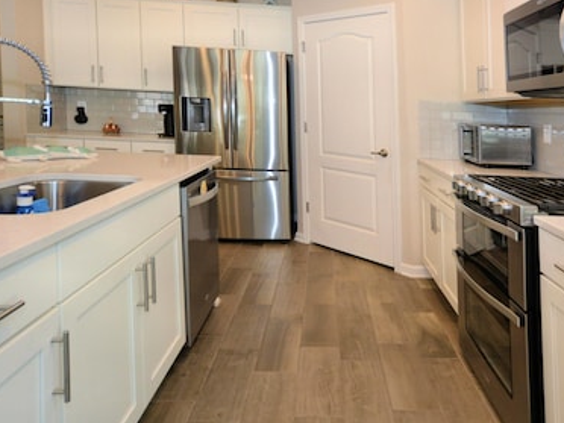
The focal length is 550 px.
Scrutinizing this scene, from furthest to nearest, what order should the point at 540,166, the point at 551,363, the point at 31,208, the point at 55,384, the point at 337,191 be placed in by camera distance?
the point at 337,191, the point at 540,166, the point at 31,208, the point at 551,363, the point at 55,384

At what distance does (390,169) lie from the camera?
4089mm

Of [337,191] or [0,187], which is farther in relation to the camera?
[337,191]

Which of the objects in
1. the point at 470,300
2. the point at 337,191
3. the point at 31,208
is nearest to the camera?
the point at 31,208

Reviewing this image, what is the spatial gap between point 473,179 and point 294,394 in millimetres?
1239

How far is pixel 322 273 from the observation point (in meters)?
4.06

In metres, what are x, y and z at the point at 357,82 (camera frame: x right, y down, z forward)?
(0.61, -1.03, 4.33)

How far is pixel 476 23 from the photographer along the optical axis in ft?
11.2

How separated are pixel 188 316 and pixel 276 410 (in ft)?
2.40

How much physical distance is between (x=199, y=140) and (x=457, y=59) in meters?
2.41

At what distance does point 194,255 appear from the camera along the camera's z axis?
277 centimetres

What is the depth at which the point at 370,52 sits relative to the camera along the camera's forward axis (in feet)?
13.8

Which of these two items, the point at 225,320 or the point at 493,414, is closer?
the point at 493,414

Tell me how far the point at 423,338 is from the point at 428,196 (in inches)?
45.8

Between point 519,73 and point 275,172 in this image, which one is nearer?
point 519,73

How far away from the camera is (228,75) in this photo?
5024 millimetres

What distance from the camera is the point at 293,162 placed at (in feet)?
16.8

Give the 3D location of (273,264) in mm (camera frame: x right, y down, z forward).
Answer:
(-58, 423, 4363)

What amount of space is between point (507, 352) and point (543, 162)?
160 cm

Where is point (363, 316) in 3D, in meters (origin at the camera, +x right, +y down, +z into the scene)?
(0.48, 0.62, 3.17)

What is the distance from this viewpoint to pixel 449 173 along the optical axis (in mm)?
2980

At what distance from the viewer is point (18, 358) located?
1144mm

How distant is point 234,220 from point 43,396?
395 cm
